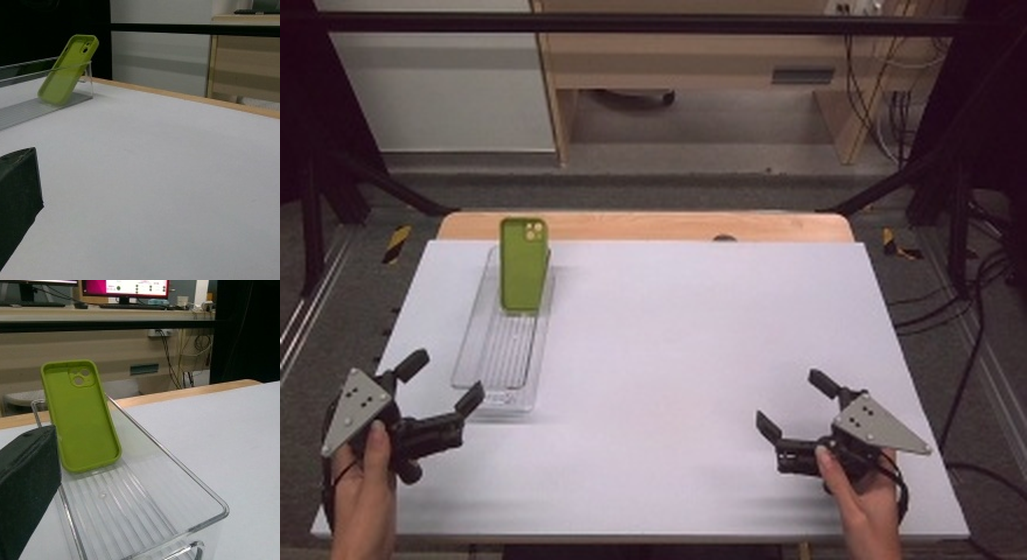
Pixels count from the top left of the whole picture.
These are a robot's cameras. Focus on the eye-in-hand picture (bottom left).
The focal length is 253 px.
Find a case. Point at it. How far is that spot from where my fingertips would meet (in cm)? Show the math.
Where the fingertips would meet: pixel (170, 434), depth ≈ 11.2 cm
Case: pixel (81, 417), depth ≈ 33.3 cm
Forward = object depth − fingertip depth = 33.3 − 11.2 = 22.1 cm
Right of the fingertips ≈ -9.7 cm
Down from the fingertips ≈ -1.0 cm
Distance = √(forward² + right² + down²) = √(22.1² + (-9.7)² + (-1.0)²) = 24.2 cm
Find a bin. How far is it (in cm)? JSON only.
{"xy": [192, 484], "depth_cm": 20.4}
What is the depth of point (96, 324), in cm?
110.0
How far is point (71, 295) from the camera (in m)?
1.89
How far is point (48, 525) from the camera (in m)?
0.24
